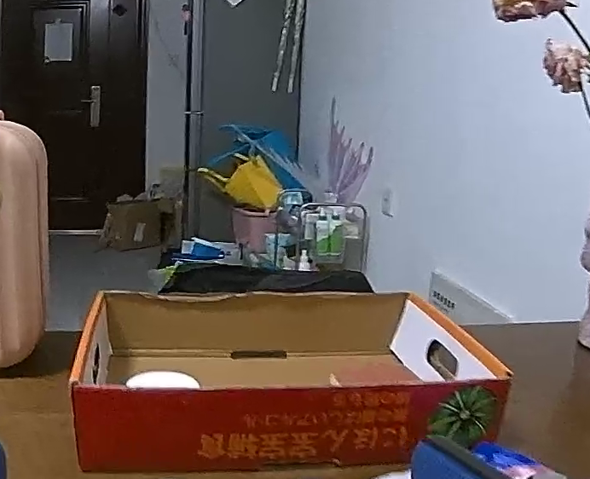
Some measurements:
- what depth is the spot at pixel (83, 297) at
Answer in metres.
- Approximately 3.2 m
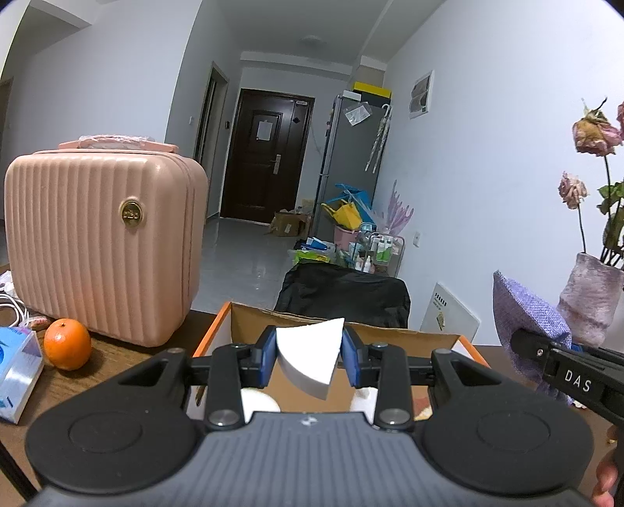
- what depth is the spot at pixel (403, 161) at
Answer in metres.
- Approximately 2.1 m
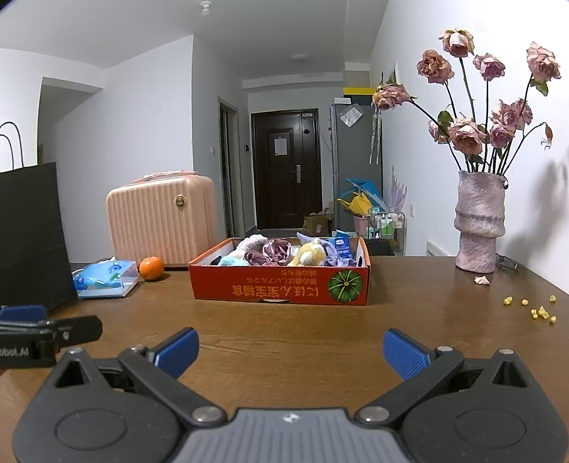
- what depth is the spot at pixel (511, 216) at
Answer in metres.
- Approximately 0.7 m
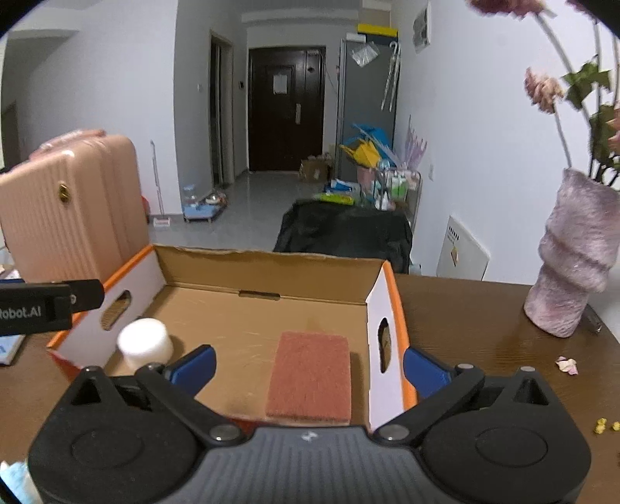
- what depth is the spot at pixel (553, 260) at
Answer in metres.
- Approximately 0.3 m
